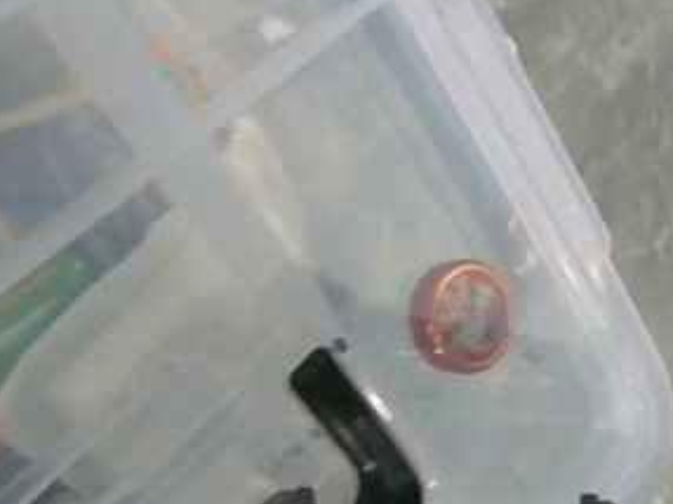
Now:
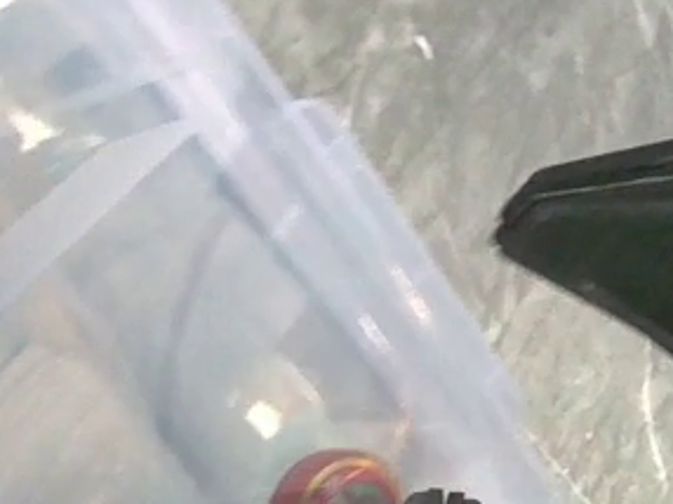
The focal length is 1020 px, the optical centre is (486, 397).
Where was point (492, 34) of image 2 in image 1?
[574, 39]
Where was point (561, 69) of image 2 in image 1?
[633, 74]
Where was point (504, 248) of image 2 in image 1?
moved
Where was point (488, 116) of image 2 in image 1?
[563, 110]
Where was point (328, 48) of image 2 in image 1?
hidden
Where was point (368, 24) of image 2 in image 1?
hidden
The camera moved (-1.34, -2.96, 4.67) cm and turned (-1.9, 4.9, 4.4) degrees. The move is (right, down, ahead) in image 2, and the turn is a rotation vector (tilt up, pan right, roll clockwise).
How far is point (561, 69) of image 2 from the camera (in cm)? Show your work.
In image 1: (633, 74)
Lens distortion: small
With the camera's turn undone = (633, 74) rotated by (1.9, -4.9, -4.4) degrees = (520, 32)
Disparity in x = 520 − 561 = -41 px
Pixels from centre = 520 − 486 = 34 px
Depth = (focal length × move right − pixels from centre × move ahead) / disparity = (1020 × (-1.34) − 34 × 4.67) / (-41) = (-1366.8 − 158.78) / (-41) = -1525.58 / (-41) = 37.2 cm
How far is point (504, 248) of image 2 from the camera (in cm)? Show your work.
In image 1: it moved, so can't triangulate
Depth ≈ 15.8 cm
